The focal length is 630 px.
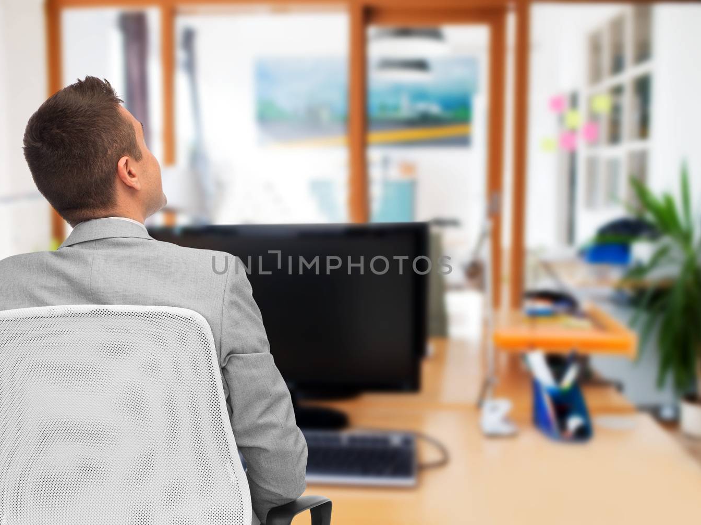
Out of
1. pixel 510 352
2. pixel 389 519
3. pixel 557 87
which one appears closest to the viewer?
pixel 389 519

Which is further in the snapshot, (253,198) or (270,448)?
(253,198)

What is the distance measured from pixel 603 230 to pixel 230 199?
1.79m

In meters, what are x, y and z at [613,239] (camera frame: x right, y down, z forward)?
(1.27, -0.11, 3.12)

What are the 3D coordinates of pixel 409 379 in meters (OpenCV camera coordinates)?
(0.12, 0.23, 1.27)

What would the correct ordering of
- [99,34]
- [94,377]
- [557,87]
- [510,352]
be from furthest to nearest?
[557,87] > [99,34] > [510,352] > [94,377]

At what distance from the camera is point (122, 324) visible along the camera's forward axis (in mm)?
610

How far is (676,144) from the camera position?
3063mm

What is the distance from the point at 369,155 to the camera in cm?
304

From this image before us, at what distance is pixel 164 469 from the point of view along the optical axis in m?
0.65

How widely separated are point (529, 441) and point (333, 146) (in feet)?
6.69

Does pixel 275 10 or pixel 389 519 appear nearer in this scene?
pixel 389 519

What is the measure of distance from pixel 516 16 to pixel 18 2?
2.07m

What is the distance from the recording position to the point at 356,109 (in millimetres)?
2999

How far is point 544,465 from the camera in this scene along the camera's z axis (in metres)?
1.20

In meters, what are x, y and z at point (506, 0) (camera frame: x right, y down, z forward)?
(0.71, -1.19, 2.91)

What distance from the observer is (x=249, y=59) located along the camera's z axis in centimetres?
292

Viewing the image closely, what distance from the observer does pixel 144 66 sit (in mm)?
2831

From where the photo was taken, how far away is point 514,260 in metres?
3.06

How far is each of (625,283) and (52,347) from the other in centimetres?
296

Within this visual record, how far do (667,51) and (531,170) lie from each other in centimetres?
85

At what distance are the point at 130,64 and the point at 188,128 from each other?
431 mm
